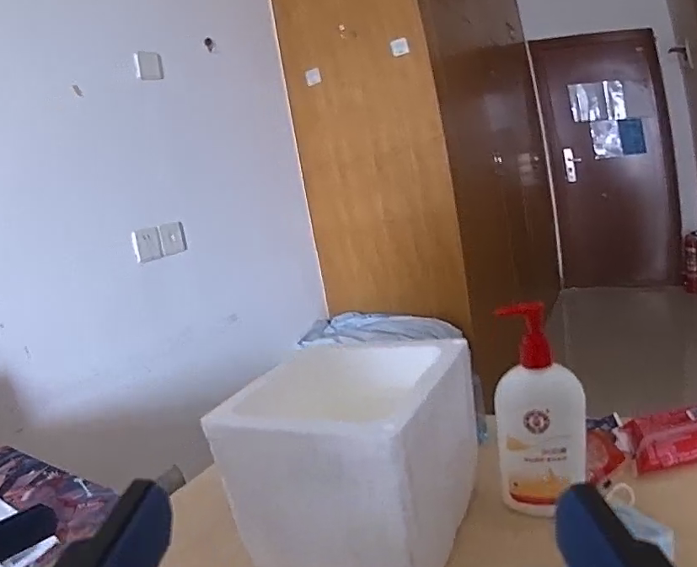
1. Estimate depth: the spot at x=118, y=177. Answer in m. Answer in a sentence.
The spot at x=118, y=177 sits about 1.27 meters away.
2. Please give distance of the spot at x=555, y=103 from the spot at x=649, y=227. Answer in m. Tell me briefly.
About 1.22 meters, straight-line.
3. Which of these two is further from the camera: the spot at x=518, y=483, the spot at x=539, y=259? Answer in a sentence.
The more distant is the spot at x=539, y=259.
